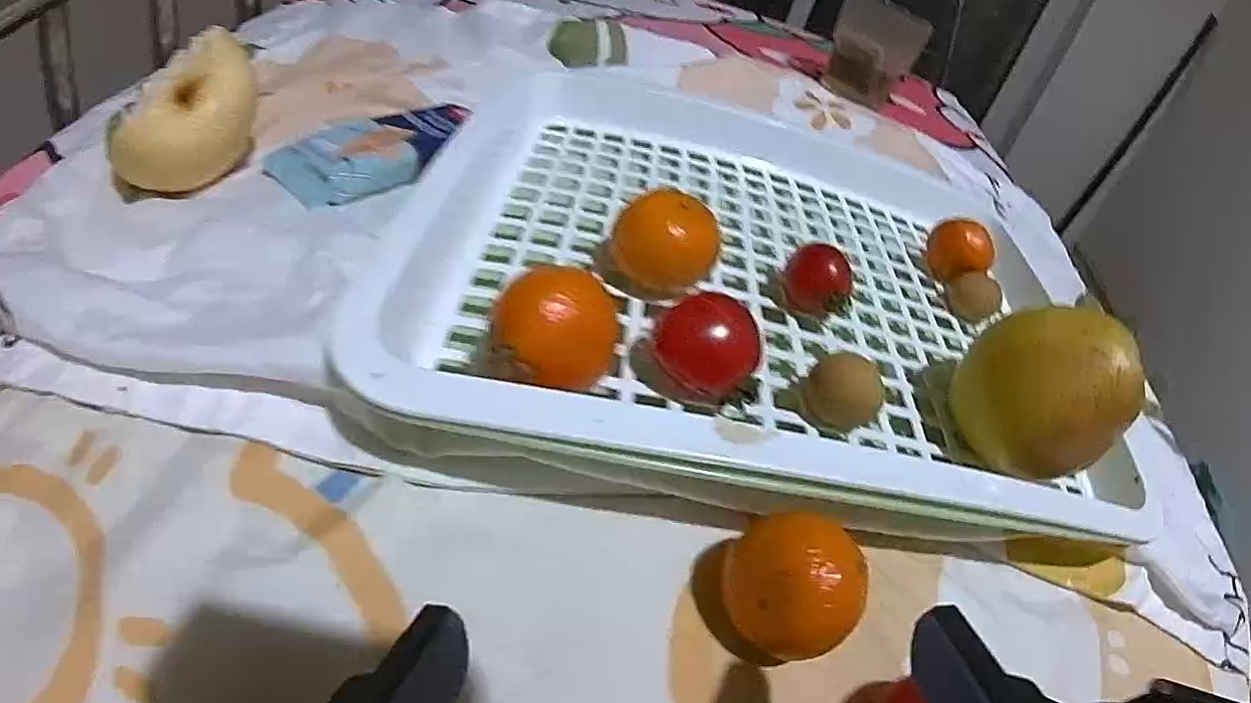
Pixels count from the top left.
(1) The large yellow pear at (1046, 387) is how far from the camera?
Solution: 18.3 cm
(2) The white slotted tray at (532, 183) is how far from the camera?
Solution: 26.4 cm
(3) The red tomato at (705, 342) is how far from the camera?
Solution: 18.2 cm
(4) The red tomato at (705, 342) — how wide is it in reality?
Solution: 3.1 cm
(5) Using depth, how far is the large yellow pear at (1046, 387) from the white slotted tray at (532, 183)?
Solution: 23.3 cm
